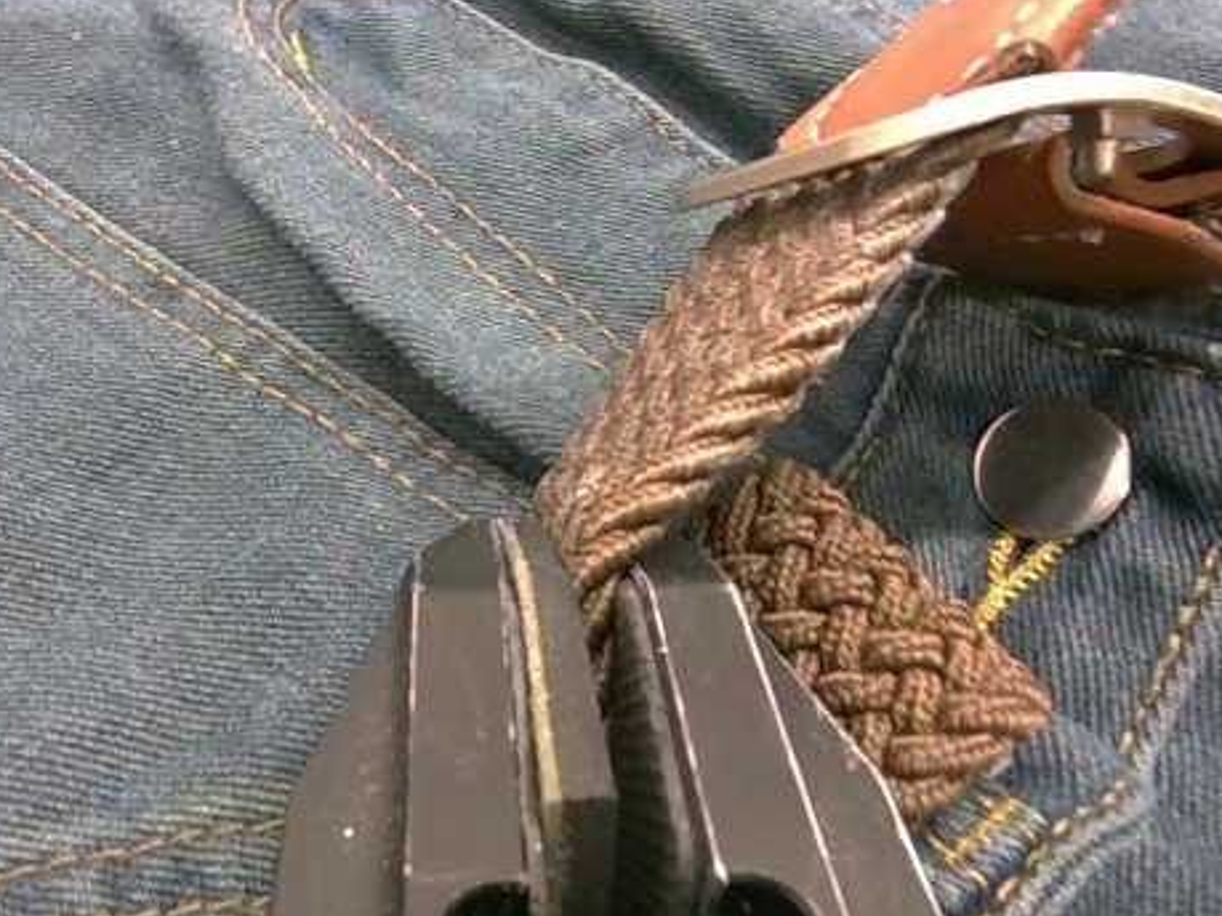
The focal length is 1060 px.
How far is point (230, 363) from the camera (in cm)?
12.8
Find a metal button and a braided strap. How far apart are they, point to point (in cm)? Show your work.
Metal button: at (1050, 464), depth ≈ 10.8 cm
Braided strap: at (733, 355), depth ≈ 8.3 cm
Offset across the image ≈ 3.9 cm
Depth offset = 10.8 - 8.3 = 2.5 cm
Distance = sqrt(offset across the image^2 + depth offset^2) = sqrt(3.9^2 + 2.5^2) = 4.6 cm
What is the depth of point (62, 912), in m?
0.089
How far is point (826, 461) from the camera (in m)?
0.116
